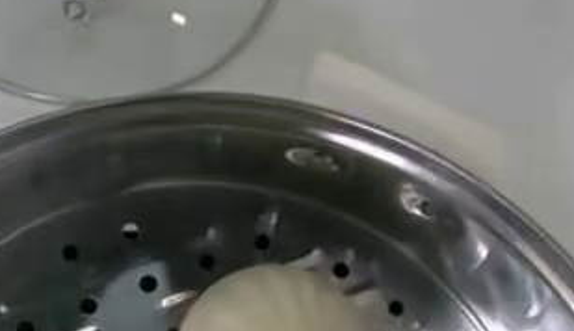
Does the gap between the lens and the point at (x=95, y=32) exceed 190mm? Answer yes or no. yes
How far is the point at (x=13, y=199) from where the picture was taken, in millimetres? approx. 202mm
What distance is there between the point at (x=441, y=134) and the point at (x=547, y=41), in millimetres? approx. 131mm
